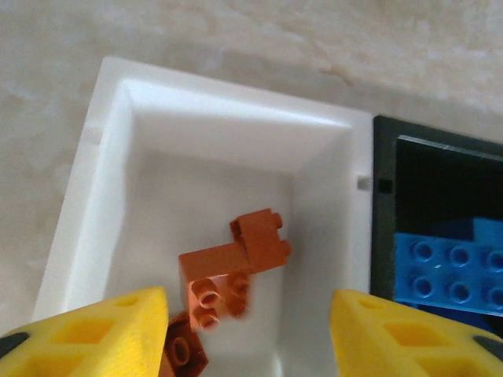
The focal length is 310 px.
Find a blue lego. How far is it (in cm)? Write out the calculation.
Pixel: (451, 274)
Edges: (445, 307), (453, 239)
Apparent size = sqrt((453 - 445)^2 + (307 - 239)^2) = 68 px
Actual size: about 3.1 cm
Distance from the camera = focal length * actual size / apparent size = 310 * 3.1 / 68 = 14.1 cm
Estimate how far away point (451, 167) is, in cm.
16.4
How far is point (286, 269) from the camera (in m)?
0.196
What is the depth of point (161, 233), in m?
0.187
